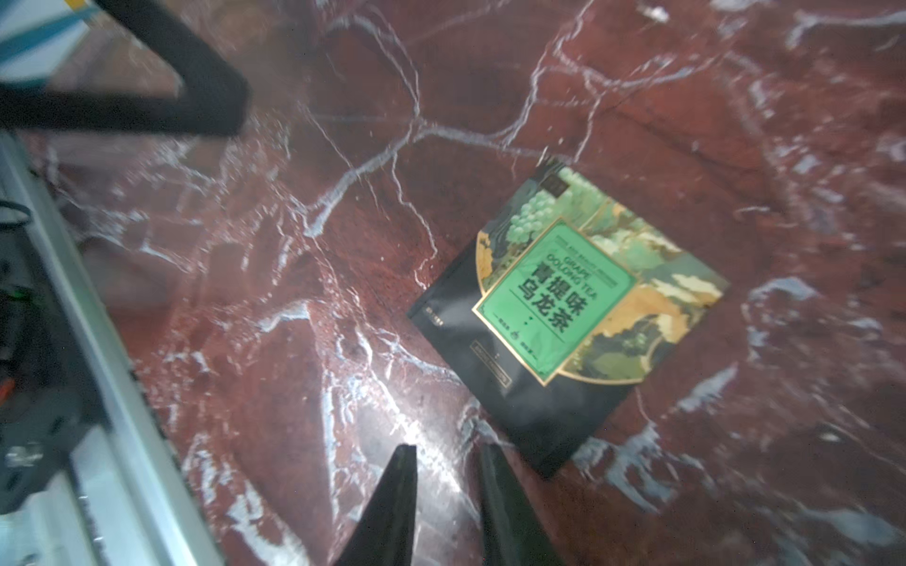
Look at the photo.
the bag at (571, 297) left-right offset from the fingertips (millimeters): 48 right
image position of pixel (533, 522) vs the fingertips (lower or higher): lower
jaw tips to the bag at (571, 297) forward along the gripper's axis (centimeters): 4
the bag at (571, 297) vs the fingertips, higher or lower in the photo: higher
